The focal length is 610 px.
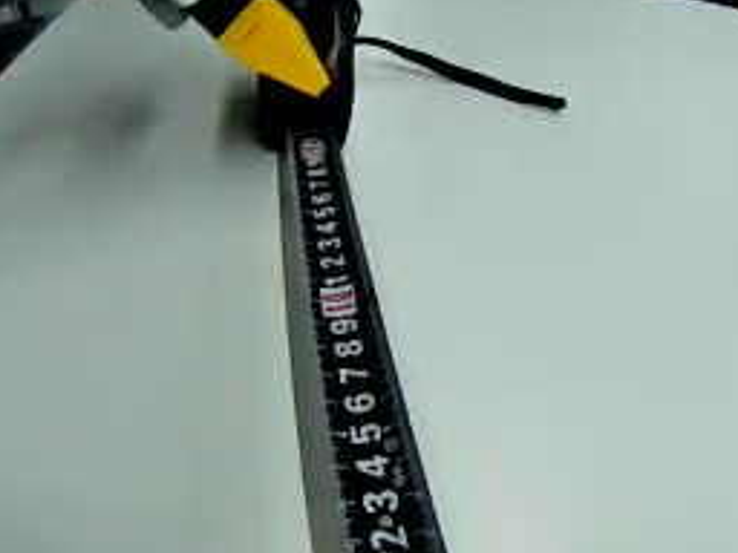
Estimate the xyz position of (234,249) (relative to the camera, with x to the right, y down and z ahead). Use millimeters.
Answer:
(-51, -11, 230)

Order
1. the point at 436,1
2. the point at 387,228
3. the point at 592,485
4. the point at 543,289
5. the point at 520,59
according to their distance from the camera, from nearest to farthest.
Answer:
the point at 592,485 → the point at 543,289 → the point at 387,228 → the point at 520,59 → the point at 436,1

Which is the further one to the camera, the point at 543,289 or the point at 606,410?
the point at 543,289

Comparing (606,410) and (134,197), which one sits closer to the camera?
(606,410)

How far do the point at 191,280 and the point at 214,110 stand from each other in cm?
14.0

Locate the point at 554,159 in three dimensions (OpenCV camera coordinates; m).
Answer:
(0.092, -0.059, 0.292)

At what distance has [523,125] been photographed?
0.320 m

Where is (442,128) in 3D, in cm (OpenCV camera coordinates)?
(3.8, -7.8, 31.1)

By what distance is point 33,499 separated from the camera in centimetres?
14.6

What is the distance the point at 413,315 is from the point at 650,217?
5.20 inches

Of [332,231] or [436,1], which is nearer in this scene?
[332,231]

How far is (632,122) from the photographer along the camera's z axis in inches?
13.21

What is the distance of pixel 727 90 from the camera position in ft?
1.335

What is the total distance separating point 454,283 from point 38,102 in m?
0.293

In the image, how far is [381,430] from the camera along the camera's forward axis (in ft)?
0.495

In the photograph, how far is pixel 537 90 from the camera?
0.359 meters

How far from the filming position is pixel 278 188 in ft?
0.860

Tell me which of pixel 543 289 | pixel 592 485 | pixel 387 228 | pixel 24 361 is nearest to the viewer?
pixel 592 485

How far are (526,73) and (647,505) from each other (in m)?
0.307

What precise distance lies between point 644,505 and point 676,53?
448mm

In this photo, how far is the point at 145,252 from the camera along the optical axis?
22.7 cm

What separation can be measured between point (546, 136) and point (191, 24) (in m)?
0.295

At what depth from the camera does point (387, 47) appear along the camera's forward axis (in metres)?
0.371
